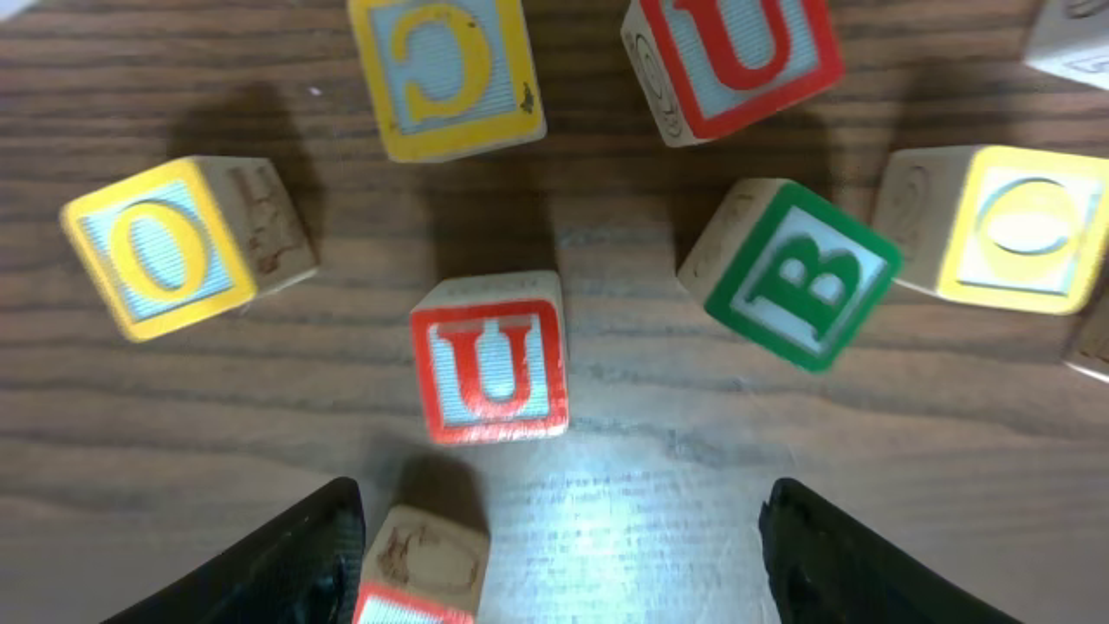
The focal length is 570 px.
Quick check: width of the block at (787, 271)? Answer in cm. Digits only.
3.9
What distance is the block at (787, 271) from the camera at? Answer in cm. Digits only.
10.9
For the log: distance between the block at (787, 271) and the red-faced cube at (733, 58)? Answer in cm. Digits only.
4.1
